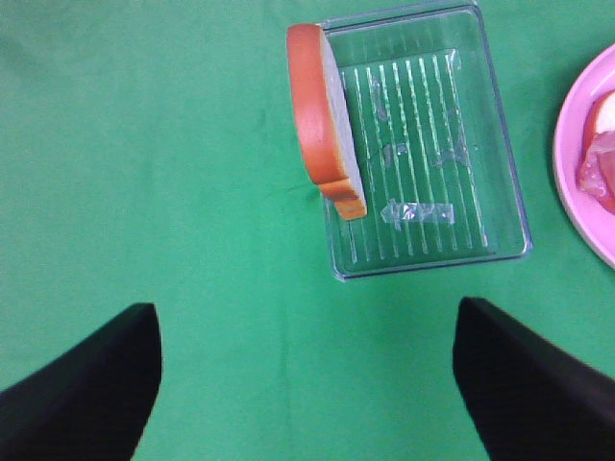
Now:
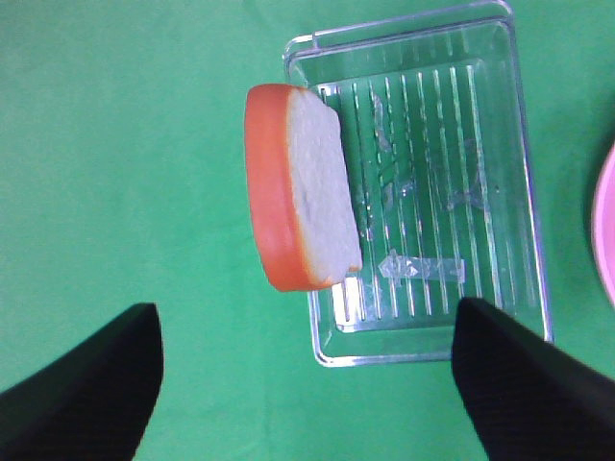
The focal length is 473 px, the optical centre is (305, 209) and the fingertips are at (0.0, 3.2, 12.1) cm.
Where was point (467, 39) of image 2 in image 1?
[444, 31]
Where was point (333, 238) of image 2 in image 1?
[351, 162]
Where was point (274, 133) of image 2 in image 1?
[311, 51]
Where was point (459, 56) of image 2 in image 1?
[439, 47]
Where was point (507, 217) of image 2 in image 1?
[486, 169]
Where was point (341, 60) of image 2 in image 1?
[345, 44]
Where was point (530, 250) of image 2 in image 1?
[508, 193]
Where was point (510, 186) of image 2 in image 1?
[486, 144]
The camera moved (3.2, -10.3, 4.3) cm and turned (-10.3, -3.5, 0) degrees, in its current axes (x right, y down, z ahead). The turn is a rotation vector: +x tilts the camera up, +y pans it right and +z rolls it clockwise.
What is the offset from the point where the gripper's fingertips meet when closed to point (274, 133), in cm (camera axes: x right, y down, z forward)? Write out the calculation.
Match in image 1: (311, 51)
Lens distortion: small
Corrected for the turn = (311, 51) rotated by (10.3, 3.5, 0) degrees = (342, -51)
Parallax in y = -51 − 133 = -184 px
Pixels from centre = -51 − 209 = -260 px
Depth = (focal length × move down − pixels from centre × move ahead) / parallax = (473 × (-10.3) − (-260) × 4.3) / (-184) = (-4871.9 − (-1118)) / (-184) = -3753.9 / (-184) = 20.4 cm
Right of the camera = (x − centre x) × depth / focal length = (274 − 305) × 20.4 / 473 = -1.3 cm
Down from the camera = (y − centre y) × depth / focal length = (133 − 209) × 20.4 / 473 = -3.3 cm
Offset = (right, down, depth) − fingertips = (-1.3, -3.3, 20.4) − (0.0, 3.2, 12.1) = (-1.3, -6.5, 8.3) cm
Is that point where the fingertips would close? no
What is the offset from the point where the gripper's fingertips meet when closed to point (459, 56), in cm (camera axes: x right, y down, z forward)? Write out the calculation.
Match in image 1: (439, 47)
Lens distortion: small
Corrected for the turn = (439, 47) rotated by (10.3, 3.5, 0) degrees = (484, -60)
Parallax in y = -60 − 56 = -116 px
Pixels from centre = -60 − 209 = -269 px
Depth = (focal length × move down − pixels from centre × move ahead) / parallax = (473 × (-10.3) − (-269) × 4.3) / (-116) = (-4871.9 − (-1156.7)) / (-116) = -3715.2 / (-116) = 32.0 cm
Right of the camera = (x − centre x) × depth / focal length = (459 − 305) × 32.0 / 473 = 10.4 cm
Down from the camera = (y − centre y) × depth / focal length = (56 − 209) × 32.0 / 473 = -10.4 cm
Offset = (right, down, depth) − fingertips = (10.4, -10.4, 32.0) − (0.0, 3.2, 12.1) = (10.4, -13.6, 19.9) cm
Is that point where the fingertips would close? no
